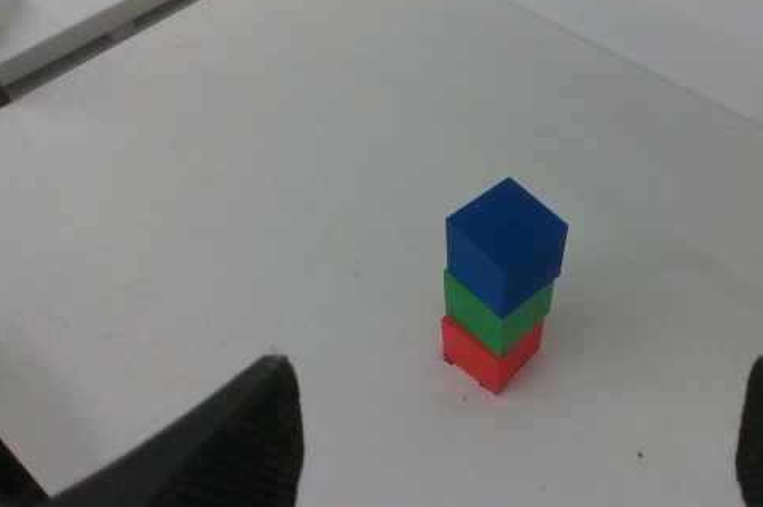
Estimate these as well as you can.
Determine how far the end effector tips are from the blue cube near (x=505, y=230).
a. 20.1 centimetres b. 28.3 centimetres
b. 28.3 centimetres
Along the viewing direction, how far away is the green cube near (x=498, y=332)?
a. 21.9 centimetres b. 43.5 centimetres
b. 43.5 centimetres
